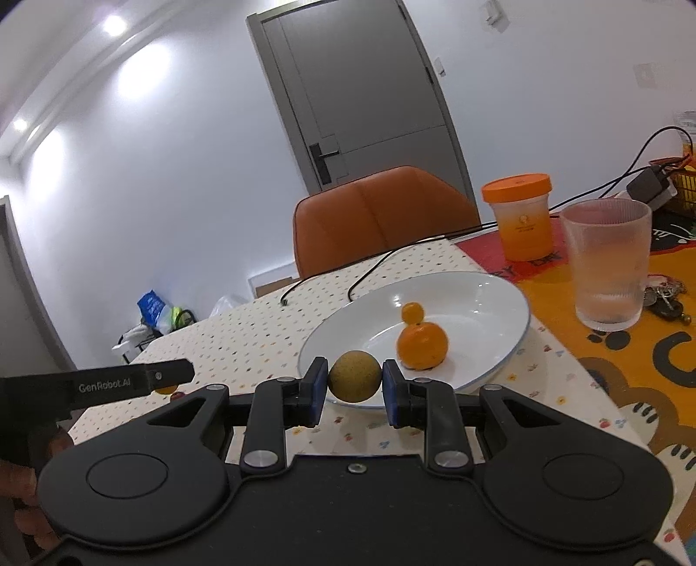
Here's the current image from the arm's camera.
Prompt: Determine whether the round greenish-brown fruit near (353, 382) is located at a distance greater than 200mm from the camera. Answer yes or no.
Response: no

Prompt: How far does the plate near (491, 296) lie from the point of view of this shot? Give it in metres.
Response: 0.290m

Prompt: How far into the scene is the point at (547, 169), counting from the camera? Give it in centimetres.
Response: 91.9cm

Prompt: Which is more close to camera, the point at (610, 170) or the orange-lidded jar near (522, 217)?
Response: the orange-lidded jar near (522, 217)

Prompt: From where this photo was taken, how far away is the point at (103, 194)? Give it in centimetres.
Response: 161.6cm

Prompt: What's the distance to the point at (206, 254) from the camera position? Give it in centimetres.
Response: 179.3cm

